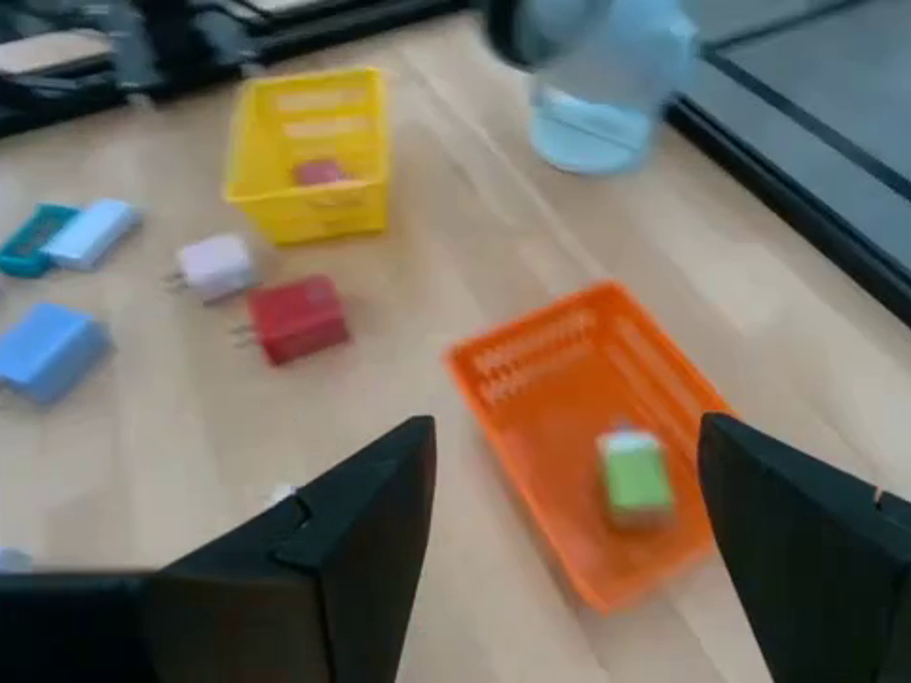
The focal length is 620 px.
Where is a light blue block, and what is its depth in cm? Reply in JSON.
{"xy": [44, 353], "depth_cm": 37.5}
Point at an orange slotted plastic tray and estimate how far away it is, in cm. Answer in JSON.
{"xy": [576, 372], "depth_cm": 38.5}
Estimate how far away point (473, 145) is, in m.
0.535
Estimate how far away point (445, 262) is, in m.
0.451
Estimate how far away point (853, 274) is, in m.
0.430
